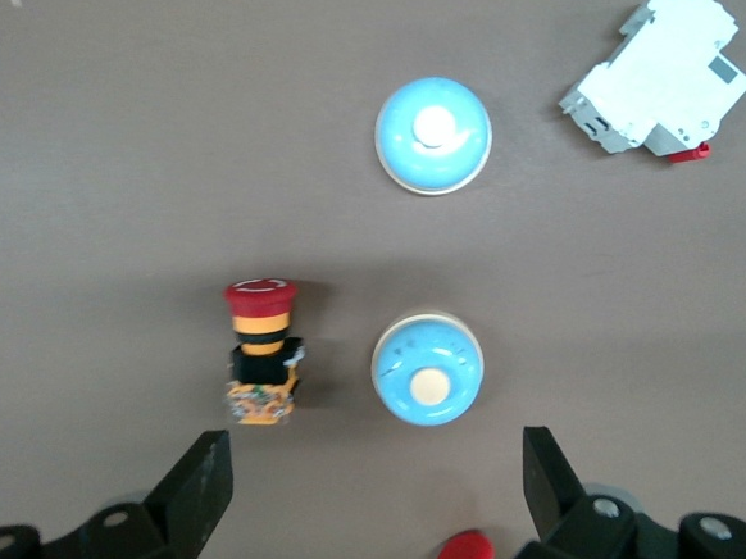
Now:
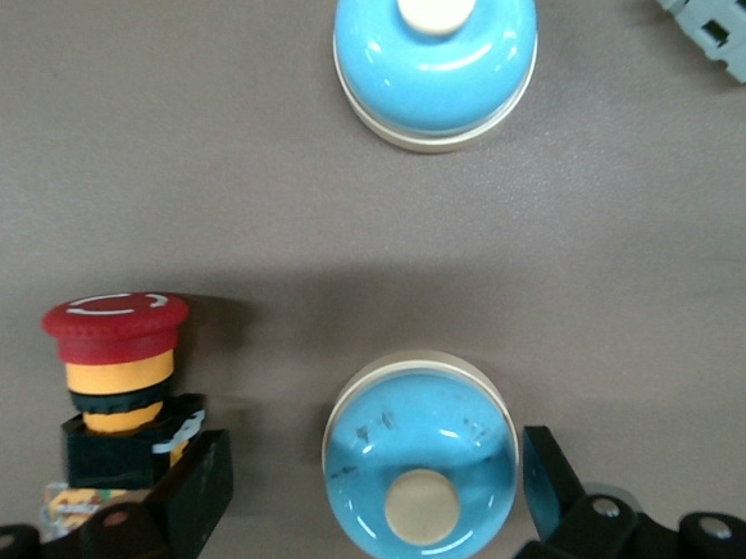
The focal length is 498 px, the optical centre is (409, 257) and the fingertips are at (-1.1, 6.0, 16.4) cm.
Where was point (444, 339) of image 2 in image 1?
[441, 302]
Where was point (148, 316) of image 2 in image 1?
[276, 292]
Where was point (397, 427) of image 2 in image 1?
[416, 347]
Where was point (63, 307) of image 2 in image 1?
[232, 286]
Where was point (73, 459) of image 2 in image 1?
[240, 368]
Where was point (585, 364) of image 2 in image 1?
[521, 316]
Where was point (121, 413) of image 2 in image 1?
[264, 344]
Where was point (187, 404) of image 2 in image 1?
[296, 342]
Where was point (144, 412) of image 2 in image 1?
[274, 345]
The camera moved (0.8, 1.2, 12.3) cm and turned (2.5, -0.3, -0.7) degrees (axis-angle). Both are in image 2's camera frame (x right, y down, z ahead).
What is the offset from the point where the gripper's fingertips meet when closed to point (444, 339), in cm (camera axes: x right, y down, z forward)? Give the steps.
Match in image 1: (441, 302)
Lens distortion: small, but there's too little parallax to triangulate reliably
Estimated depth ~ 16.9 cm
Right of the camera = (x - centre x) * depth / focal length = (444 - 409) * 16.9 / 498 = 1.2 cm
Down from the camera = (y - centre y) * depth / focal length = (339 - 257) * 16.9 / 498 = 2.8 cm
From the fingertips = (right, down, depth) - fingertips = (1.2, 2.8, 16.9) - (-1.1, 6.0, 16.4) = (2.3, -3.2, 0.5) cm
If I closed now, would that point be between the fingertips? no
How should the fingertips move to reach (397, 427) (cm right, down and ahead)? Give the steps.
Match in image 1: (416, 347)
Lens distortion: small
Corrected for the turn = (416, 347) rotated by (-2.5, 0.3, 0.7) degrees = (417, 370)
Parallax in y = 370 - 427 = -57 px
Pixels from centre = 370 - 257 = 113 px
Depth = (focal length * move down - pixels from centre * move ahead) / parallax = (498 * 1.2 - 113 * 12.3) / (-57) = (597.6 - 1389.9) / (-57) = -792.3 / (-57) = 13.9 cm
Right of the camera = (x - centre x) * depth / focal length = (397 - 409) * 13.9 / 498 = -0.3 cm
Down from the camera = (y - centre y) * depth / focal length = (427 - 257) * 13.9 / 498 = 4.7 cm
From the fingertips = (right, down, depth) - fingertips = (-0.3, 4.7, 13.9) - (-1.1, 6.0, 16.4) = (0.8, -1.3, -2.5) cm
If I closed now, would that point be between the fingertips? maybe
